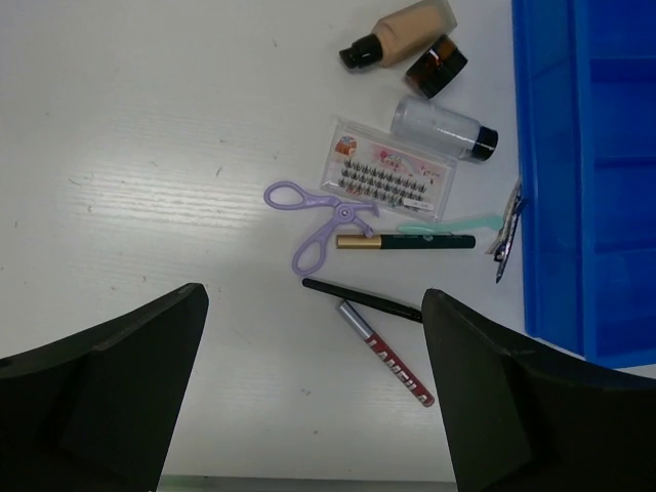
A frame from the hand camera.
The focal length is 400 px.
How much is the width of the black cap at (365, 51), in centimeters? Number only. 2.1
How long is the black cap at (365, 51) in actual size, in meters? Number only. 0.035
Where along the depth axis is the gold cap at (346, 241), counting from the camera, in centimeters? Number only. 35.7
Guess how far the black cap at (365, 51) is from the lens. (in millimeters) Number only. 338
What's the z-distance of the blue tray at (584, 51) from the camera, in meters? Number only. 0.306
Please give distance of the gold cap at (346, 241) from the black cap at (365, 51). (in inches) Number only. 6.4
